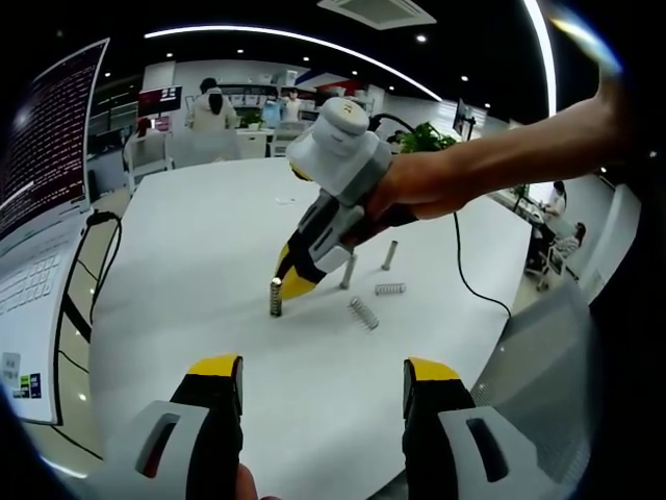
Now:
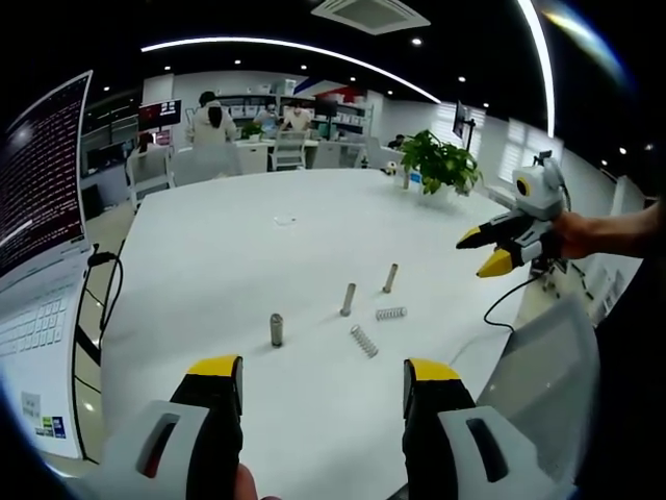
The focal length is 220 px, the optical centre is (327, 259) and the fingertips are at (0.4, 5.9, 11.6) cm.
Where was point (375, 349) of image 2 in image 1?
[376, 321]
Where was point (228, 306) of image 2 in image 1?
[225, 278]
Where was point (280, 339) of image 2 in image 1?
[279, 308]
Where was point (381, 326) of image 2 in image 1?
[380, 301]
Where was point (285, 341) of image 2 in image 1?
[284, 311]
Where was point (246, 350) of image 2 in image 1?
[243, 320]
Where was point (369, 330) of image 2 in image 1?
[369, 303]
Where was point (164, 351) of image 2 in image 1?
[159, 322]
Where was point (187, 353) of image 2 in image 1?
[183, 325]
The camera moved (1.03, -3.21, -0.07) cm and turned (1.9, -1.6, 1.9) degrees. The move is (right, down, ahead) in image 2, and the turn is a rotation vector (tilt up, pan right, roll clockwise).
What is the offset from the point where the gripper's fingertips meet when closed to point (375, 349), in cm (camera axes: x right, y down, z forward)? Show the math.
Same point in image 1: (376, 321)
Lens distortion: too large to triangulate
Estimated depth ≈ 28.6 cm
Right of the camera ≈ 6.7 cm
Down from the camera ≈ 12.5 cm
From the fingertips = (right, down, depth) - fingertips = (6.7, 12.5, 28.6) - (0.4, 5.9, 11.6) = (6.3, 6.6, 17.0) cm
Is that point where the fingertips would close? no
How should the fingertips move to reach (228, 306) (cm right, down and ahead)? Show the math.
Same point in image 1: (225, 278)
Lens distortion: too large to triangulate
Estimated depth ≈ 32.1 cm
Right of the camera ≈ -15.9 cm
Down from the camera ≈ 7.5 cm
From the fingertips = (right, down, depth) - fingertips = (-15.9, 7.5, 32.1) - (0.4, 5.9, 11.6) = (-16.3, 1.6, 20.5) cm
Is that point where the fingertips would close? no
